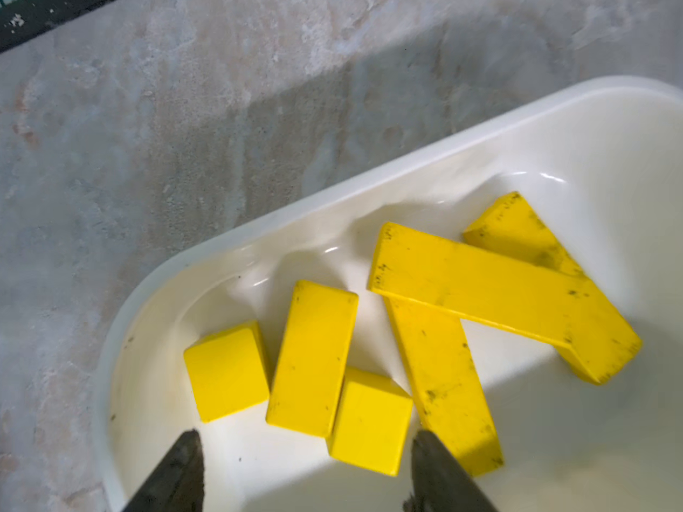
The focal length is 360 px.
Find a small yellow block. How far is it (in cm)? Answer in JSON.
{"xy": [321, 316], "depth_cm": 15.6}
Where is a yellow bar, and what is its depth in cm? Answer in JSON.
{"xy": [497, 291], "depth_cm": 15.8}
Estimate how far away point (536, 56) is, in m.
0.20
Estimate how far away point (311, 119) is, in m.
0.19
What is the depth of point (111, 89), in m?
0.19
